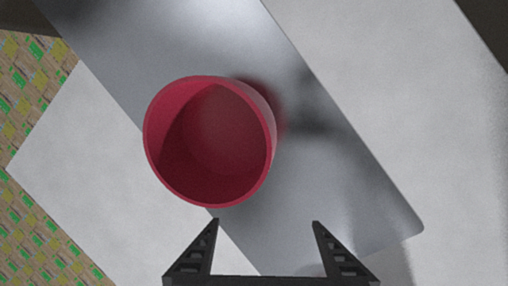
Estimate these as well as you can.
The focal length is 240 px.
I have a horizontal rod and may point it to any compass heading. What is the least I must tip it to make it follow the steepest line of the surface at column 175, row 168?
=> Approximately 88 deg
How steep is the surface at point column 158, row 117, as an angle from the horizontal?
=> Approximately 89 deg
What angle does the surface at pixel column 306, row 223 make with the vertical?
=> Approximately 90 deg
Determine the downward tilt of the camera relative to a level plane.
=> Approximately 70 deg
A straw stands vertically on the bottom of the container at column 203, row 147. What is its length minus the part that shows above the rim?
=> Approximately 5.9 cm
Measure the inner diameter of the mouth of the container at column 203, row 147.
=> Approximately 11.2 cm
